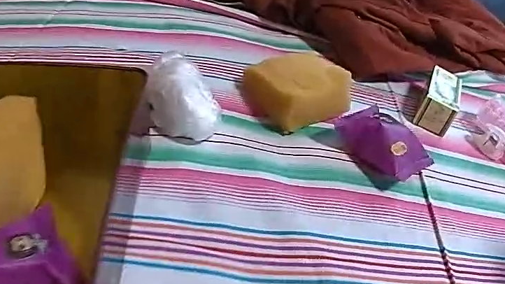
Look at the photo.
[request] What's the distance to the rust-brown blanket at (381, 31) from the camera position? Round it.
[reply] 40 cm
[request] Quick check: width of the yellow sponge at (296, 88)? Round it.
[reply] 8 cm
[request] how far is it the yellow sponge at (296, 88) to the box at (440, 108)
Round it.
[reply] 13 cm
